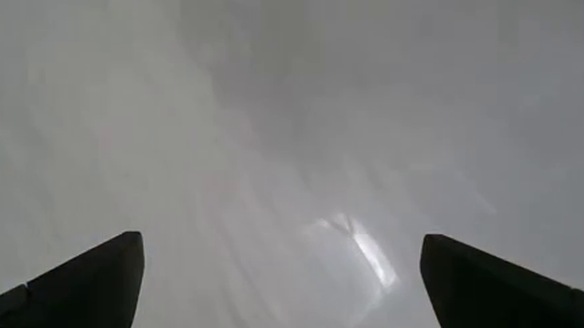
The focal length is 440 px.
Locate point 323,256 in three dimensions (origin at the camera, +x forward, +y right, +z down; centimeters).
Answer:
(25.1, 1.7, 5.3)

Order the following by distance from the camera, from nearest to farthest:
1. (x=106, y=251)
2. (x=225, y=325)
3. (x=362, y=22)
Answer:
1. (x=106, y=251)
2. (x=225, y=325)
3. (x=362, y=22)

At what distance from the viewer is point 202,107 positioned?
271 mm

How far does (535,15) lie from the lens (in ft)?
0.97

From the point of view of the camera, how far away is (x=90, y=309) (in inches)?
2.87

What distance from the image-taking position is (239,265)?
0.816 feet

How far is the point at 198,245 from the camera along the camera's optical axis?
251mm

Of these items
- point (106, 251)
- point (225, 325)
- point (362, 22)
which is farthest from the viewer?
point (362, 22)

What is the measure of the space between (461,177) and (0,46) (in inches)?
12.30

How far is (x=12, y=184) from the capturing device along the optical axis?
252 millimetres

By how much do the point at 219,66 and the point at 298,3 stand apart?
70 millimetres

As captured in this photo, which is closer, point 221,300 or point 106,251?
point 106,251

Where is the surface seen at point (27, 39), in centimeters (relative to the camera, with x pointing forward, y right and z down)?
(28.5, -18.4, -8.7)

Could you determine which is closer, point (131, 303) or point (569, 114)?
point (131, 303)

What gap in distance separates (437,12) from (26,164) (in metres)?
0.28

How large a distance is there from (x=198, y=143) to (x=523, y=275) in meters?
0.21

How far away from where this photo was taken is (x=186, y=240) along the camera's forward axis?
0.827ft

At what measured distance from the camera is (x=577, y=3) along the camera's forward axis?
0.30 metres

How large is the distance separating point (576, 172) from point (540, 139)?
0.98 inches

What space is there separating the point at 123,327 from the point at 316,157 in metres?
0.19

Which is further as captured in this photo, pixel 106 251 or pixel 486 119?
pixel 486 119

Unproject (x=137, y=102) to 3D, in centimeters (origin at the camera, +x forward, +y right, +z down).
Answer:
(27.0, -10.0, -3.9)

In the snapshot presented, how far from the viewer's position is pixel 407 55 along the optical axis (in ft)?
0.93
